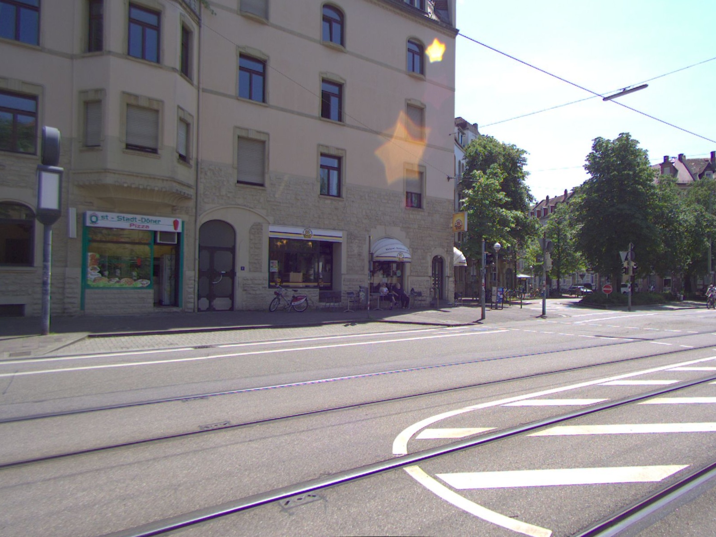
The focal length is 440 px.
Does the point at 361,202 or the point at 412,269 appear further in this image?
the point at 412,269

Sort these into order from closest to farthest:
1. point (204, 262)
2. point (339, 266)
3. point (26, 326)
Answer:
point (26, 326) → point (204, 262) → point (339, 266)

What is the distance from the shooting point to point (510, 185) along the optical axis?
137ft

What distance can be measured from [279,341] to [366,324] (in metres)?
4.99

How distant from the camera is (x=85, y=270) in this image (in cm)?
1580

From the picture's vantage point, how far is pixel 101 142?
50.2ft

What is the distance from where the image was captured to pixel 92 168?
15331 millimetres

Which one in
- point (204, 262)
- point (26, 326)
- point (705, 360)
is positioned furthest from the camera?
point (204, 262)

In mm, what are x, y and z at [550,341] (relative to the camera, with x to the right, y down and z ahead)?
(4902, 1771, 10877)

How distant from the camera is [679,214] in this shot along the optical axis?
118 feet

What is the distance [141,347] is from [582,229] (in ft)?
110

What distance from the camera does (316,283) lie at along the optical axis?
2142cm

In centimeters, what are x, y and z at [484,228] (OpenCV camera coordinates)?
(865, -259, 2942)

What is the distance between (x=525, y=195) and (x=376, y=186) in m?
22.7

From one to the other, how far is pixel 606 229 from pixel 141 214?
3237 cm

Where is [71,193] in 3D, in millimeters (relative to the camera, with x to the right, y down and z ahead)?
(-9654, -2436, 15640)

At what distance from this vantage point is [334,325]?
14.9 meters

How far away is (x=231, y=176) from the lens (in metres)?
18.5

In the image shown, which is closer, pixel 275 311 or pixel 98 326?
pixel 98 326

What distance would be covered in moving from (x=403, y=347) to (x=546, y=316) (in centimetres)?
1274

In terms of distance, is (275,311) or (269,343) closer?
(269,343)

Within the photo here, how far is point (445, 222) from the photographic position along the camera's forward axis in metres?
24.6

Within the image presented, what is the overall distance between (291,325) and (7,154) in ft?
34.2
